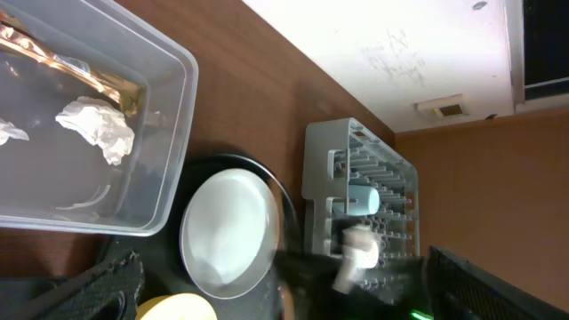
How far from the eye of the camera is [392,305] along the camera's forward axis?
273 millimetres

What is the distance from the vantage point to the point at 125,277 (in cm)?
8.6

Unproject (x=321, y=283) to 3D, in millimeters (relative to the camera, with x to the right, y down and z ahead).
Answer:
(41, 139, 328)

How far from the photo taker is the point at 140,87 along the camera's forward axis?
0.34 m

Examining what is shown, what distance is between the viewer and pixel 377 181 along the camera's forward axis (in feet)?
2.73

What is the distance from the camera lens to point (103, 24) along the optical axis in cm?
25.8

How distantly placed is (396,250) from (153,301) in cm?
69.0

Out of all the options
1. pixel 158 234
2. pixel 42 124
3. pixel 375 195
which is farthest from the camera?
pixel 375 195

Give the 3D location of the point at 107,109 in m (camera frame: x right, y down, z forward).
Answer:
(-0.182, -0.052, 0.293)

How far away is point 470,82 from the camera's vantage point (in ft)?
2.41

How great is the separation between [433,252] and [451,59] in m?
0.70

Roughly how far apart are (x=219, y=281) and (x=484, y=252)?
832 millimetres

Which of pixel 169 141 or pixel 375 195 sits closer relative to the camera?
pixel 169 141

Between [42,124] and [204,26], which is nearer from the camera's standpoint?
[42,124]

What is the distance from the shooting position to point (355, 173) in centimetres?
73.1

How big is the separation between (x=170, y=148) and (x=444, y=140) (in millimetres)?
990

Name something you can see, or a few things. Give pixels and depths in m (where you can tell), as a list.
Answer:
- plate (228, 230): 0.441 m
- grey rack (324, 150): 0.598 m
- gold foil wrapper (54, 63): 0.253 m
- light blue cup (363, 200): 0.600 m
- clear tub (173, 178)

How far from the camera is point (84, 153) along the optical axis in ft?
0.98
